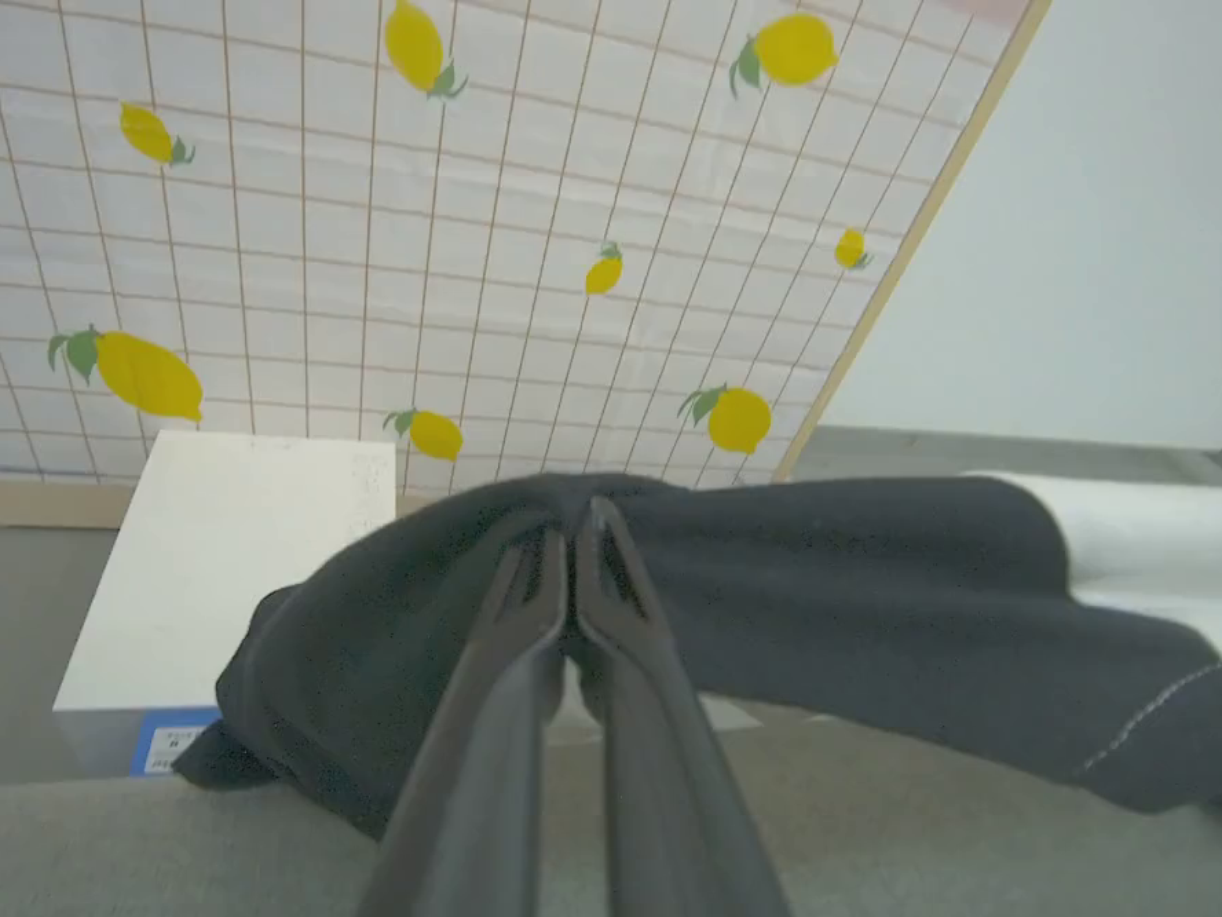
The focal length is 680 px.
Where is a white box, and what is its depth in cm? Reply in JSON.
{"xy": [233, 550], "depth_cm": 56.9}
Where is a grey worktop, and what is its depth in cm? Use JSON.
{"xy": [13, 881], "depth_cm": 19.6}
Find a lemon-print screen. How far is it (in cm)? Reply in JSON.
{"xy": [286, 247], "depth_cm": 55.1}
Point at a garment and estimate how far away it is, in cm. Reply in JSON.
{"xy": [849, 620], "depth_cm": 15.4}
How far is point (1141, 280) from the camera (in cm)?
98.8
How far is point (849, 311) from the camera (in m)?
0.69
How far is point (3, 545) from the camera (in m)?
0.68
